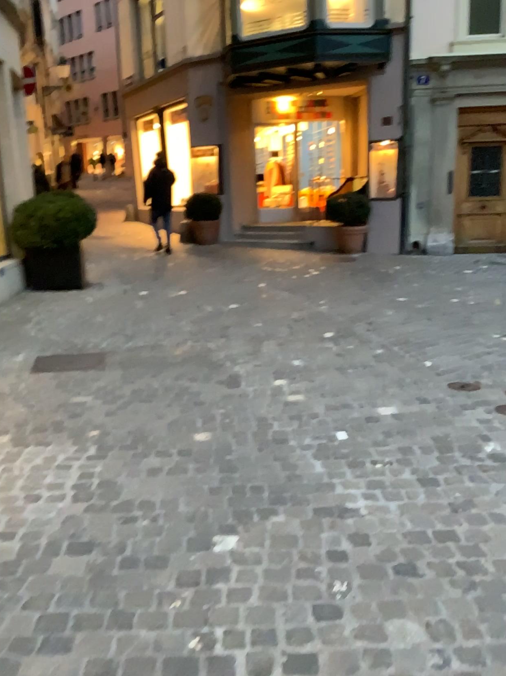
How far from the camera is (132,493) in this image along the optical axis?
9.00 feet

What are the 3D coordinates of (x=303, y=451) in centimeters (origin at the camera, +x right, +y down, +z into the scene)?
(24, 55, 318)

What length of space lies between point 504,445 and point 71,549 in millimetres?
2080

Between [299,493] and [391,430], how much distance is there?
883 mm

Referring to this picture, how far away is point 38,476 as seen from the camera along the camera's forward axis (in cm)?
291

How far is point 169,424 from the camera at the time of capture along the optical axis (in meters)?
3.52

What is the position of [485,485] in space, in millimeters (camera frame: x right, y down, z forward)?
(1000, 631, 2799)

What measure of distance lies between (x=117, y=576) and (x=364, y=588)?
0.81 meters

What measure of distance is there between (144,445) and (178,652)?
1.49 meters

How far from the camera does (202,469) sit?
2978 millimetres

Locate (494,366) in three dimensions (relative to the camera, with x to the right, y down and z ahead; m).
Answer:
(1.67, 0.20, 4.48)

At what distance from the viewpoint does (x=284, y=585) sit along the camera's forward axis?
2127 millimetres

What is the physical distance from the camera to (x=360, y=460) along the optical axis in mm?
3071

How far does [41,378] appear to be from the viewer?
4.32 meters

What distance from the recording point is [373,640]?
6.13 ft

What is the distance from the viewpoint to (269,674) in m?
1.76

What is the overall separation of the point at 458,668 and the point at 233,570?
0.78m
